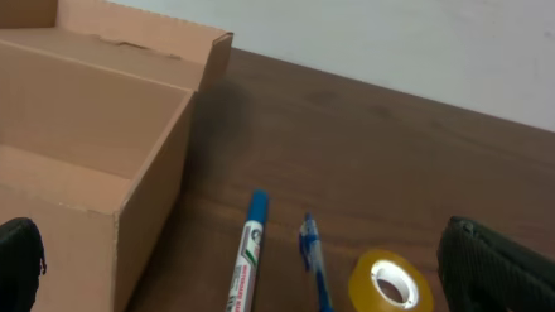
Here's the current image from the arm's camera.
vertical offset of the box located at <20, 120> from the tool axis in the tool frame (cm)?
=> Down 8.3 cm
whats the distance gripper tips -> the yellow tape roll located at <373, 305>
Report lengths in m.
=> About 0.227 m
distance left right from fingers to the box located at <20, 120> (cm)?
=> Left 18.1 cm
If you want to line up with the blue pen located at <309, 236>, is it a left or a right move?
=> Right
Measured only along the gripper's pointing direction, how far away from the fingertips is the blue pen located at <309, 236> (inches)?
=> About 7.0 in
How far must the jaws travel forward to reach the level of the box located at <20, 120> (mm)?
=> About 228 mm
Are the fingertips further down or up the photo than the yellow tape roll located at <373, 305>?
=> Up
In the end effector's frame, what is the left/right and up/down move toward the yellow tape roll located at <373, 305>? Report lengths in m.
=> Right 0.092 m, down 0.168 m
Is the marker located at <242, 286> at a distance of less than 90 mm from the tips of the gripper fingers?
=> No
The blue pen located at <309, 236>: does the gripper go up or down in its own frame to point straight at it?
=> Down
